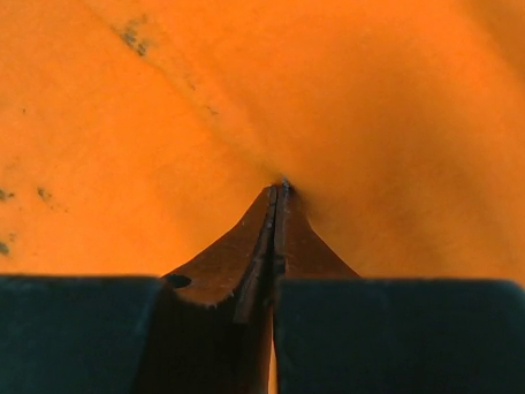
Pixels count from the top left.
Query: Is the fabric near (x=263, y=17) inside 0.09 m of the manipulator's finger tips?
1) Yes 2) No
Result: 1)
